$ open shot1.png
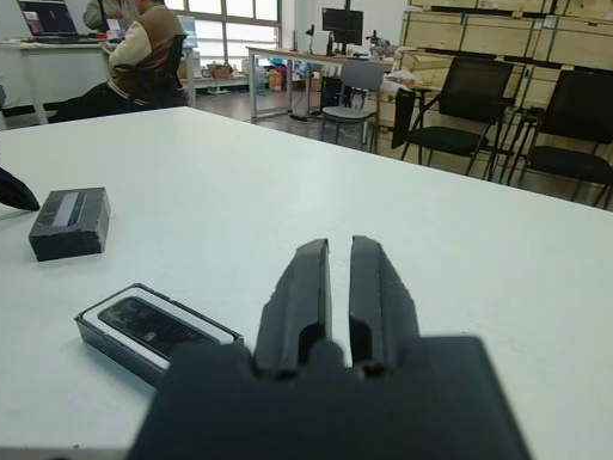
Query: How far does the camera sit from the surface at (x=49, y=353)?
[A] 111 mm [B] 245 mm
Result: [B] 245 mm
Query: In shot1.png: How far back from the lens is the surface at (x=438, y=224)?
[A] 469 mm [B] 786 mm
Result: [A] 469 mm
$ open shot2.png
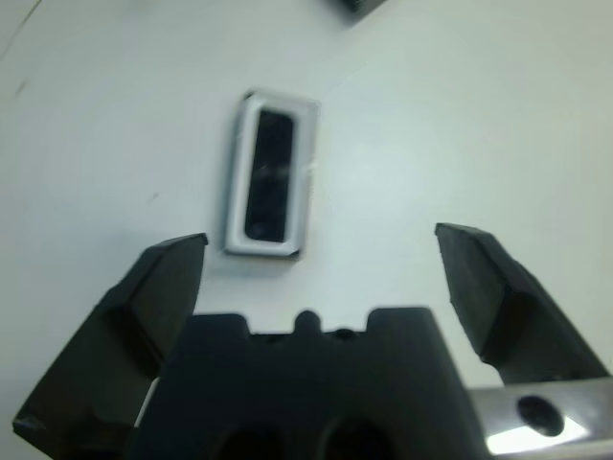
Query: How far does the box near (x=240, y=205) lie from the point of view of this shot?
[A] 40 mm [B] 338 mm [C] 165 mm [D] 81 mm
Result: [C] 165 mm
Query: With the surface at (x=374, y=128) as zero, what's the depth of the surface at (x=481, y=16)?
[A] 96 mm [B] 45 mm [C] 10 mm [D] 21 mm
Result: [B] 45 mm
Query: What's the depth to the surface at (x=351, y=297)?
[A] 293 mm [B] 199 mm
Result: [B] 199 mm
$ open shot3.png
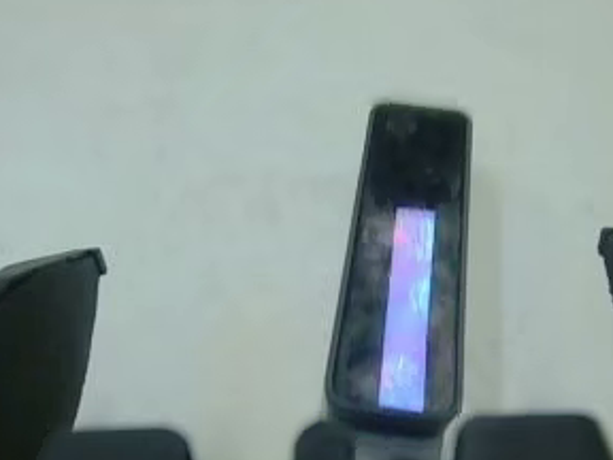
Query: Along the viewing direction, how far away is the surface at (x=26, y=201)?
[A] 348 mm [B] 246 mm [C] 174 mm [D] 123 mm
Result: [C] 174 mm
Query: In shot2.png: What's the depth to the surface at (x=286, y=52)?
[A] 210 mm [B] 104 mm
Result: [A] 210 mm
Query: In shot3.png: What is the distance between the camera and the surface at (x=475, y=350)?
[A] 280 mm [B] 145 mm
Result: [B] 145 mm
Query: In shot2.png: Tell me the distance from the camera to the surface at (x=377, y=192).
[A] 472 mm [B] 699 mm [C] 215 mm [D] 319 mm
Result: [C] 215 mm
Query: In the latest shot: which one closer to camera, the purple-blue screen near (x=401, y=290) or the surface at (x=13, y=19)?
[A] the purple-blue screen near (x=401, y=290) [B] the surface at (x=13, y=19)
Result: [A] the purple-blue screen near (x=401, y=290)
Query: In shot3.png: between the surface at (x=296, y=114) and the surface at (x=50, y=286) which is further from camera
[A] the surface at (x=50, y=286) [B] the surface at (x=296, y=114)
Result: [B] the surface at (x=296, y=114)
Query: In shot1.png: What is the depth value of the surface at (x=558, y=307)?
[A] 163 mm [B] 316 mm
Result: [B] 316 mm
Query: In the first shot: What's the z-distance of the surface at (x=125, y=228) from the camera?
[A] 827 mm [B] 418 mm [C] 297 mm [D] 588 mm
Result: [B] 418 mm
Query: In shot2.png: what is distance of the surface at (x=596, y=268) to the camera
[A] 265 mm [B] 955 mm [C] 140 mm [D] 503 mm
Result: [A] 265 mm
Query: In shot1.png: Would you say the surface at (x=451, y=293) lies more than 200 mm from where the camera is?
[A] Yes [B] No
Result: [A] Yes
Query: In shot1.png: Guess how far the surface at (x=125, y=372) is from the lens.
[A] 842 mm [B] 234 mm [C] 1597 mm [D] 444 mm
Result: [B] 234 mm
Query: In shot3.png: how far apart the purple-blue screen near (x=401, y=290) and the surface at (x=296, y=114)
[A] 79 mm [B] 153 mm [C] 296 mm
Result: [A] 79 mm
